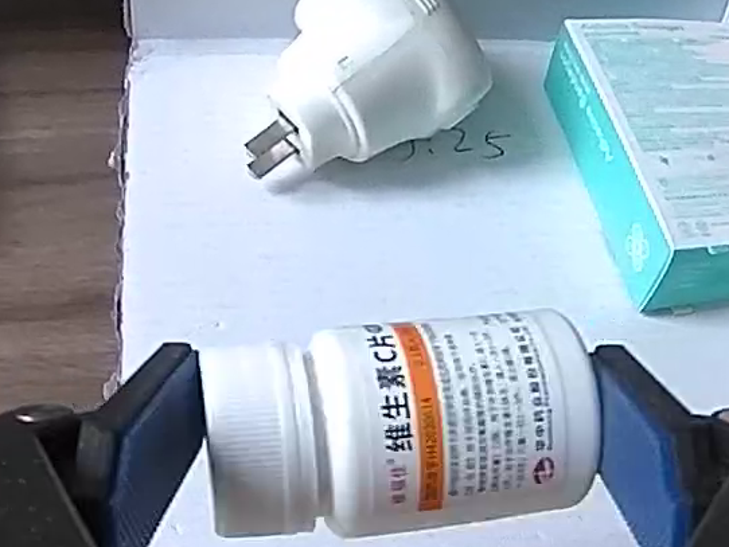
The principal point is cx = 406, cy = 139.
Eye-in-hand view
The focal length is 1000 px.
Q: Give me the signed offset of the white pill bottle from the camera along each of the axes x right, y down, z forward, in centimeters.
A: (0.1, 3.7, 12.8)
